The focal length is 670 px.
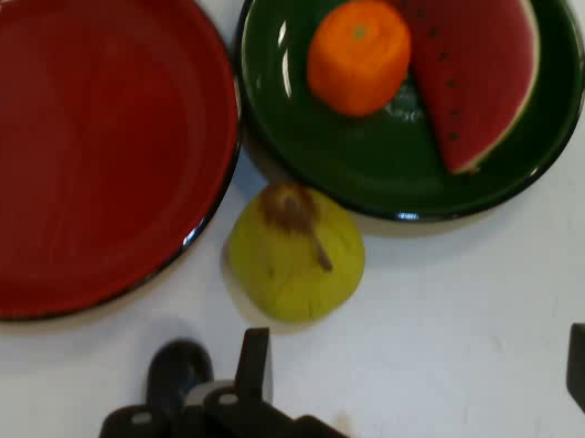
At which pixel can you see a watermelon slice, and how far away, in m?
(476, 59), 0.423 m

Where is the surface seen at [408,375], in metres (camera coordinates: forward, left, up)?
(0.393, -0.069, -0.093)

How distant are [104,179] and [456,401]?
254 millimetres

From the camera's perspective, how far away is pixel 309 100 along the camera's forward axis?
449 millimetres

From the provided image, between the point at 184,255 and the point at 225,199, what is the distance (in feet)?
0.149

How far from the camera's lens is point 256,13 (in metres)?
0.443

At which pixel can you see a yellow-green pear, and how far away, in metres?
(297, 254), 0.345 metres

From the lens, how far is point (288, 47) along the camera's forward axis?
458 millimetres

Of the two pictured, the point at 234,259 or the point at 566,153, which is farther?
the point at 566,153

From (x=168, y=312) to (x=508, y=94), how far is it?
245 millimetres

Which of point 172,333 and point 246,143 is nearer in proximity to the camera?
point 172,333

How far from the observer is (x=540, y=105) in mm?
436

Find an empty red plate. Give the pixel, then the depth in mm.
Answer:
[62, 142], 431 mm

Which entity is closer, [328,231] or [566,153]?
[328,231]

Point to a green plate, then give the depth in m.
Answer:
(304, 130), 0.441 m

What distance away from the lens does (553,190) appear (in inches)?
17.15

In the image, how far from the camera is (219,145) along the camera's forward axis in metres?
0.414

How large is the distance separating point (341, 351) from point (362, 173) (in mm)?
116

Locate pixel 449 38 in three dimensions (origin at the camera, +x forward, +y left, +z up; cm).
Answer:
(43.4, -10.1, 11.7)

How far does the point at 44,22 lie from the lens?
448mm

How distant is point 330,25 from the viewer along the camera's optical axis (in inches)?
16.32
